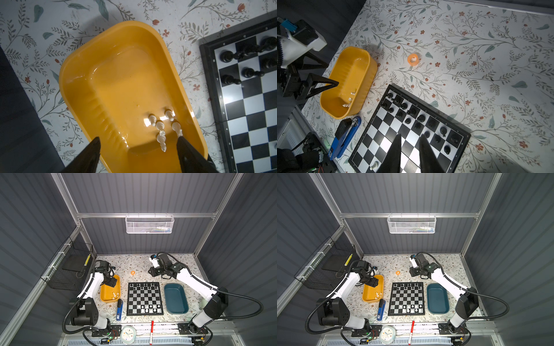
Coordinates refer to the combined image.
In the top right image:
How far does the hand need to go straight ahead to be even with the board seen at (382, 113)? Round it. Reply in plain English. Along the gripper's pointing direction, the board seen at (382, 113) lies ahead of the fingertips by 8 in.
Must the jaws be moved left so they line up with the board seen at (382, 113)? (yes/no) yes
